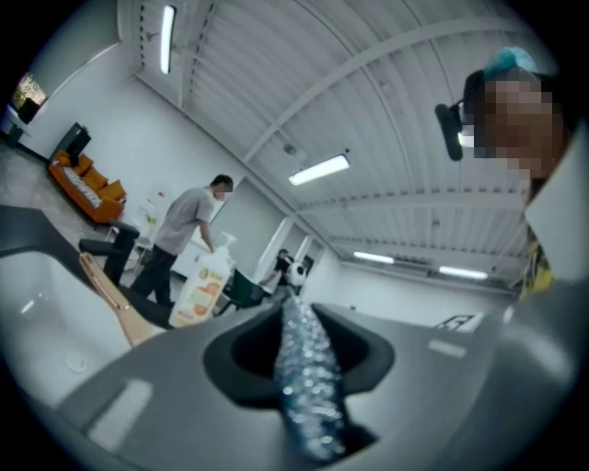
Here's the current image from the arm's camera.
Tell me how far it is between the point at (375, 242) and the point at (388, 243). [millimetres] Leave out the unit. 374
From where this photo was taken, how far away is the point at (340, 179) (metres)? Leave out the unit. 2.204
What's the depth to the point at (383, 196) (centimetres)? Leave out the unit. 201.0
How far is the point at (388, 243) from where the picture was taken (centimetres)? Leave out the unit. 309.0
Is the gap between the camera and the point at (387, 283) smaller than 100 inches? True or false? False.
